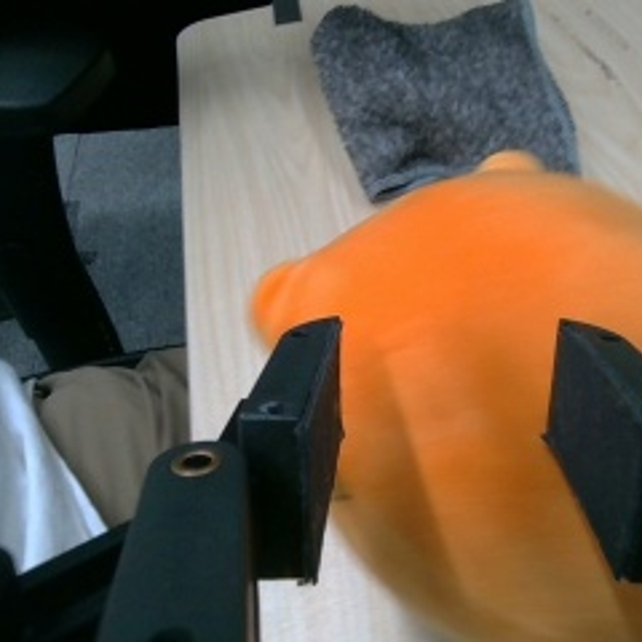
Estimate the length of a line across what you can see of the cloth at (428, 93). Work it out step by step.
Real size ≈ 12.3 cm
Endpoints: (329, 108), (549, 76)
Size in pixels = sqrt((549 - 329)^2 + (108 - 76)^2) = 222 px
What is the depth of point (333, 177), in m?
0.319
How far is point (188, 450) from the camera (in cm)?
6.9
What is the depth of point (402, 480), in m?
0.118
